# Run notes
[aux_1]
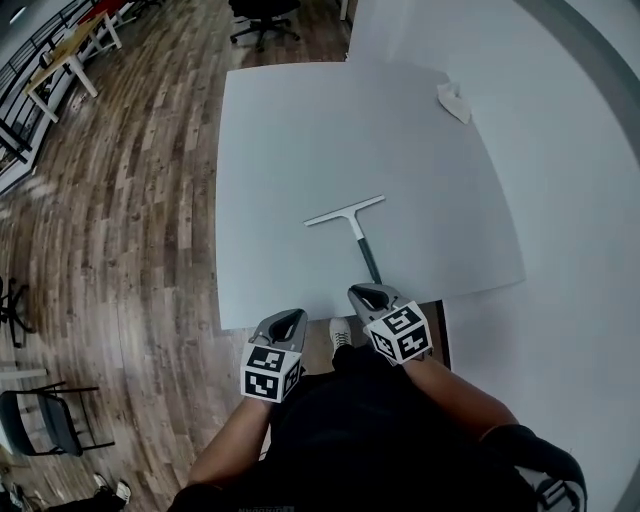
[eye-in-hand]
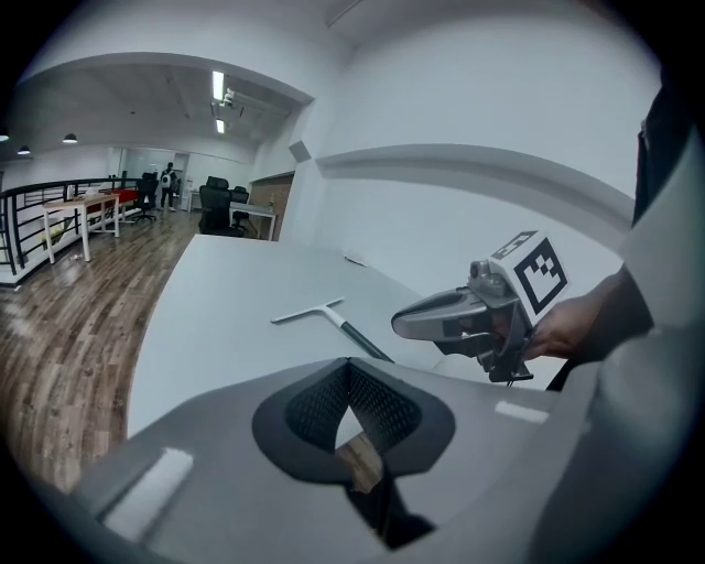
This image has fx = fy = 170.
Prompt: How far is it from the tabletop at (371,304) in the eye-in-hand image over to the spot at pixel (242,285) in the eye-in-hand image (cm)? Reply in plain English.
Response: As the crow flies, the tabletop at (371,304) in the eye-in-hand image to the spot at pixel (242,285) in the eye-in-hand image is 41.2 cm.

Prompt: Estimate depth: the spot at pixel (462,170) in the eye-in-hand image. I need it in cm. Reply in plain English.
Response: As far as I can tell, the spot at pixel (462,170) in the eye-in-hand image is 66.9 cm from the camera.

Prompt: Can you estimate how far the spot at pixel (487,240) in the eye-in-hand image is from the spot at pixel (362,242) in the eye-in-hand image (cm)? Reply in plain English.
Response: Measured in 3D, the distance from the spot at pixel (362,242) in the eye-in-hand image to the spot at pixel (487,240) in the eye-in-hand image is 78.3 cm.

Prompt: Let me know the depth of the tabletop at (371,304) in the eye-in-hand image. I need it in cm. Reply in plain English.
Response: The camera sees the tabletop at (371,304) in the eye-in-hand image at a depth of 56.8 cm.

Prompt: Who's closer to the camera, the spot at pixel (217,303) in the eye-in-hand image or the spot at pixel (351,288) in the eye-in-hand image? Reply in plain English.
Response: For the spot at pixel (217,303) in the eye-in-hand image versus the spot at pixel (351,288) in the eye-in-hand image, closer to the camera is the spot at pixel (217,303) in the eye-in-hand image.

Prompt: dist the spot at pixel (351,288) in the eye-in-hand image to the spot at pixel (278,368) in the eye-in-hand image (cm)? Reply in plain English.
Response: The spot at pixel (351,288) in the eye-in-hand image and the spot at pixel (278,368) in the eye-in-hand image sit about 44.6 cm from each other.

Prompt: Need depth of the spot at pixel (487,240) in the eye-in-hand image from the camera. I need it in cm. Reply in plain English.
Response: The range from the camera to the spot at pixel (487,240) in the eye-in-hand image is 61.8 cm.

